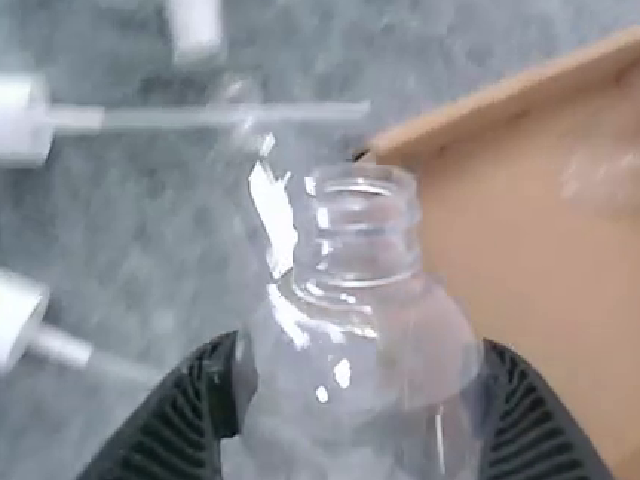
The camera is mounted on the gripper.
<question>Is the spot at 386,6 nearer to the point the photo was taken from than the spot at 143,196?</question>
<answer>no</answer>
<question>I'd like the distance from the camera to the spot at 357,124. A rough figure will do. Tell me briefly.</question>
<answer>Approximately 256 millimetres.</answer>
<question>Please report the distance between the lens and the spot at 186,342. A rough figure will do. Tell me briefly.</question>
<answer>221 millimetres, roughly.</answer>
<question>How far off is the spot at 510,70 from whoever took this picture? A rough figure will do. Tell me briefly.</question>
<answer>Roughly 287 millimetres from the viewpoint.</answer>
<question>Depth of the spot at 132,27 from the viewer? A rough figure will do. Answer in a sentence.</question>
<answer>Its depth is about 238 millimetres.</answer>
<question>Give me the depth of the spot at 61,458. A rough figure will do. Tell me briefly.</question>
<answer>Around 205 millimetres.</answer>
